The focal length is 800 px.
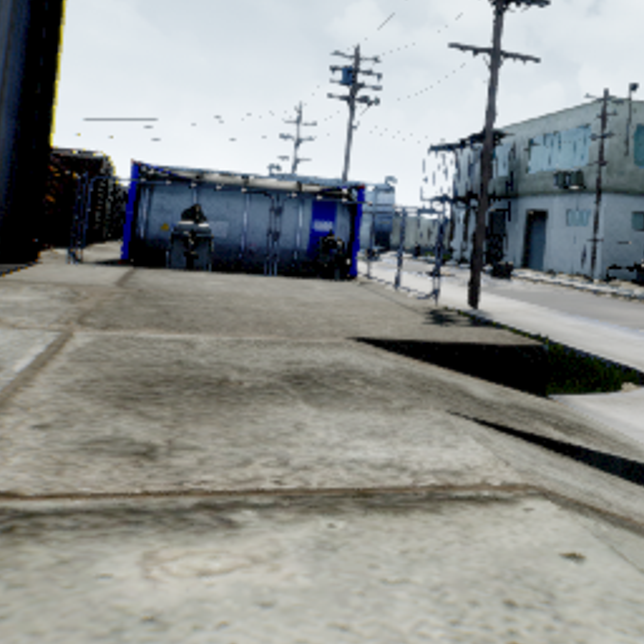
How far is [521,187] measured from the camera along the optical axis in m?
51.8

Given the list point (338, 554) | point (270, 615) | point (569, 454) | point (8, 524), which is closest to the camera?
point (270, 615)

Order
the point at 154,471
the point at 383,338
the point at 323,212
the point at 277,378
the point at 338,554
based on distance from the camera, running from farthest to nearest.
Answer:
the point at 323,212 > the point at 383,338 > the point at 277,378 > the point at 154,471 > the point at 338,554

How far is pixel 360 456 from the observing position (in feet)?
12.5

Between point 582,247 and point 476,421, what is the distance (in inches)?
1615

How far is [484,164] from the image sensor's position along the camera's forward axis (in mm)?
17980

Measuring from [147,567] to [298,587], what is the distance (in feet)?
1.45

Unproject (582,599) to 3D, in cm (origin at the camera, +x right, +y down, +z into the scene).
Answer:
(77, 79, 241)

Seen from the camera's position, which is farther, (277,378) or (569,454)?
(277,378)

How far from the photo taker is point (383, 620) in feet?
7.49

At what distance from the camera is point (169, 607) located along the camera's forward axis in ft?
7.70

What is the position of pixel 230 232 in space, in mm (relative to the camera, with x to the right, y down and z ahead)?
(-2563, -2863, 25082)

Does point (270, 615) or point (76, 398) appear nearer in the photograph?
point (270, 615)

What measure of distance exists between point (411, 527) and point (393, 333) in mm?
5529

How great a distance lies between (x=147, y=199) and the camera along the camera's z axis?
24.6 metres

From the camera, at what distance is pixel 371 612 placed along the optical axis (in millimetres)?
2327

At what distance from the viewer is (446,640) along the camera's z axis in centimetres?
218

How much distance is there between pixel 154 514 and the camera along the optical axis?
3018 millimetres

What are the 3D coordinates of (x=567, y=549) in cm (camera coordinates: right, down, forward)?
(85, 75, 278)

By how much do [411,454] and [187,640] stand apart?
187cm

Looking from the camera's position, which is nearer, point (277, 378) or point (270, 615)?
point (270, 615)

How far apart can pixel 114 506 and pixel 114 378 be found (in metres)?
2.30

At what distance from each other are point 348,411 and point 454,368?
3.60m
